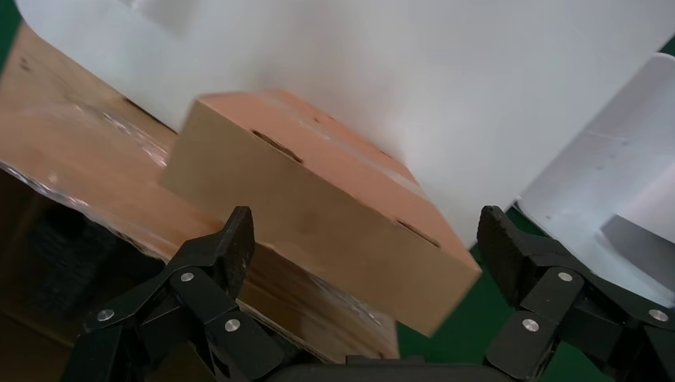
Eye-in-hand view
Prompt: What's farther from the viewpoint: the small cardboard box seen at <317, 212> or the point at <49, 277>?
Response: The point at <49, 277> is more distant.

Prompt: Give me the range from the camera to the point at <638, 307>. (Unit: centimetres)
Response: Roughly 9.4 cm from the viewpoint.

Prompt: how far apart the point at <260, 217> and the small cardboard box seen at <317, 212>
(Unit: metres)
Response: It's about 0.029 m.

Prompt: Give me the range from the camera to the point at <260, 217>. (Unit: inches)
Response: Somewhere near 7.0 in.

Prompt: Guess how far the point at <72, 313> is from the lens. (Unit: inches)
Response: About 14.8 in from the camera.

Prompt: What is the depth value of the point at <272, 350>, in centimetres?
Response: Somewhere near 7.8 cm.

